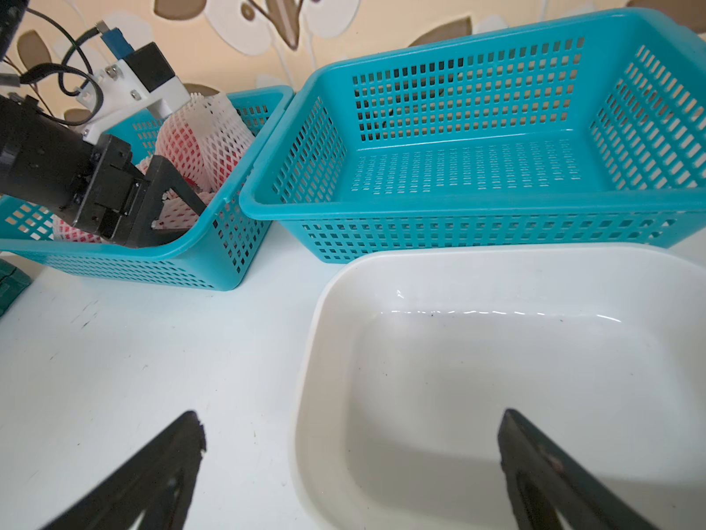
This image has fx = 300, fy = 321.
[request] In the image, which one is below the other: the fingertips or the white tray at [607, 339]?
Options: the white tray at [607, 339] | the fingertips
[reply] the fingertips
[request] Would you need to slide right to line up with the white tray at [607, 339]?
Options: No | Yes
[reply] Yes
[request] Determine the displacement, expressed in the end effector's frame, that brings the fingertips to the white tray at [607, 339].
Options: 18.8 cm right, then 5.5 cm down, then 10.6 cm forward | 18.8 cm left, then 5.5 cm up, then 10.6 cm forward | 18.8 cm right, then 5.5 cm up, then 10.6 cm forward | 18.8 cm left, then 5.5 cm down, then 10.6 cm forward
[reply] 18.8 cm right, then 5.5 cm down, then 10.6 cm forward
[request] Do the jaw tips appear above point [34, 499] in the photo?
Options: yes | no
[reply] yes
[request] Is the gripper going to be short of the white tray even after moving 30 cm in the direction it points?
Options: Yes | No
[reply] No
